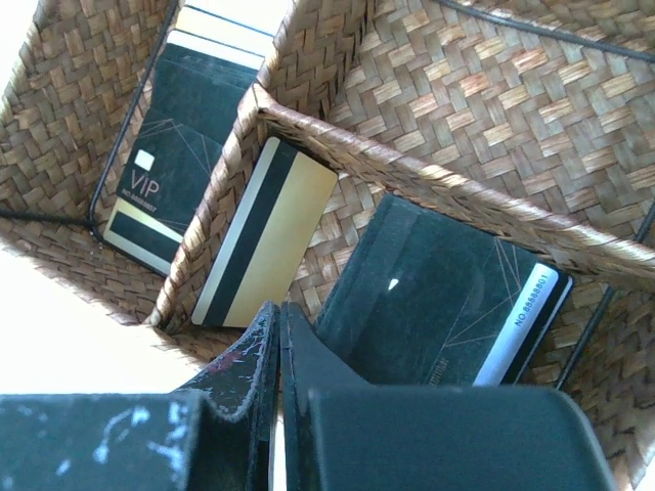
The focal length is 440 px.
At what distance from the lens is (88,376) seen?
9.90 inches

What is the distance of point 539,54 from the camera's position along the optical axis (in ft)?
0.680

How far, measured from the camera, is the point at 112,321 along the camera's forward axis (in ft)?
0.519

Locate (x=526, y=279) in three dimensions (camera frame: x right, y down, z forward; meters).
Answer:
(0.085, 0.015, 0.195)

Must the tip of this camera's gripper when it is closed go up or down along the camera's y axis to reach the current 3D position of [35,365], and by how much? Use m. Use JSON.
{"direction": "down", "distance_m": 0.054}

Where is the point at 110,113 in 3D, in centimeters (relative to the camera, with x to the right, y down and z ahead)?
(-12.1, -7.4, 23.8)

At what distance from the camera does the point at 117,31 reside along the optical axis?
21.5 centimetres

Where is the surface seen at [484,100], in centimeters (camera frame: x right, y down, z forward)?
(7.3, -6.7, 21.1)

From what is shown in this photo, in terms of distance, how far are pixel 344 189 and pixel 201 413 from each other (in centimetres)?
19.6

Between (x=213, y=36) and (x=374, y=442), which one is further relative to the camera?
(x=213, y=36)

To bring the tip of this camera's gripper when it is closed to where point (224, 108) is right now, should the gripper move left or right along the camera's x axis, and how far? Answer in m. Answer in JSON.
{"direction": "left", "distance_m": 0.038}

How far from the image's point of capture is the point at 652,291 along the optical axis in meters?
0.161

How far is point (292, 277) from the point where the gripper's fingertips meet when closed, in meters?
0.076

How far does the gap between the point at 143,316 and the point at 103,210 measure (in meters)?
0.109

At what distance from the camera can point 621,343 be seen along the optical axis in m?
0.168

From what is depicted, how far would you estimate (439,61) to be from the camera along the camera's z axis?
217 mm

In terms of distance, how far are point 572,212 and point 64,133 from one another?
0.811 ft

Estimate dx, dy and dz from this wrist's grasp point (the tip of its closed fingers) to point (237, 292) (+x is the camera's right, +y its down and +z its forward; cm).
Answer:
(-2.4, -0.1, 4.2)

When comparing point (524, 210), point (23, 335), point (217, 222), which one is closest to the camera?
point (524, 210)

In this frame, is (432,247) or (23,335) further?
(23,335)

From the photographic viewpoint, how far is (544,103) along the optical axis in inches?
8.11

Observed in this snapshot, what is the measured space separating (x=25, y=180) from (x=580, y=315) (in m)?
0.261

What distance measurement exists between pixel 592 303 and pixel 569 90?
0.094 meters

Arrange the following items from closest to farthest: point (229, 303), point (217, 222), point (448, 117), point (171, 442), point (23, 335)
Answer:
point (171, 442) < point (217, 222) < point (229, 303) < point (448, 117) < point (23, 335)

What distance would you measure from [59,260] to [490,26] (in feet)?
0.739

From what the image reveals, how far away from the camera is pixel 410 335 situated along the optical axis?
0.668 ft

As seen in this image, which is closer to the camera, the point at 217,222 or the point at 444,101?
the point at 217,222
